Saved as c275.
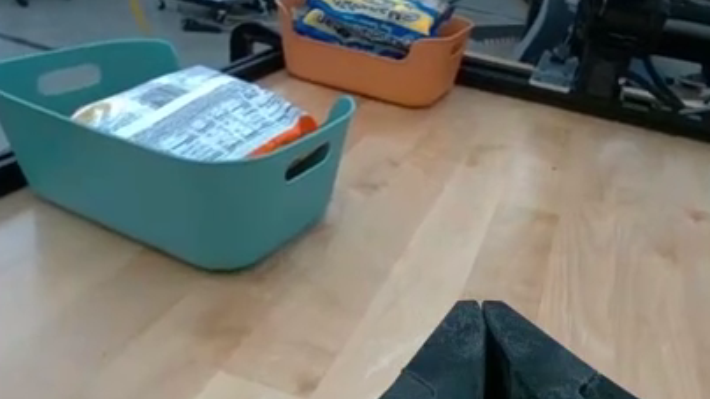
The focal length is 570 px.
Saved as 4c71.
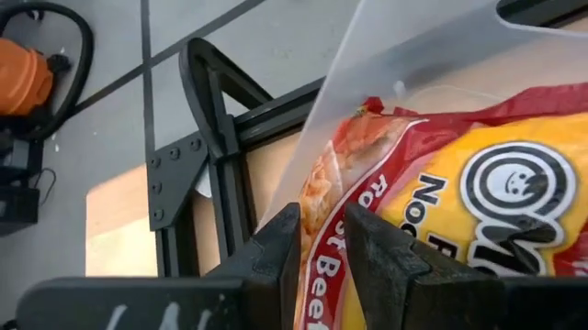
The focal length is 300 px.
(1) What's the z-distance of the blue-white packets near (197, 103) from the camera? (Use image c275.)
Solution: 37.5 centimeters
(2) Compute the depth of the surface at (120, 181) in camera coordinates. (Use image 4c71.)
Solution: 26.8 centimeters
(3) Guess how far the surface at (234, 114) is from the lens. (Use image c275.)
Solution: 37.6 centimeters
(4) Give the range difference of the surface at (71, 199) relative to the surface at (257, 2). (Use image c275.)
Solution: -393.4 centimeters
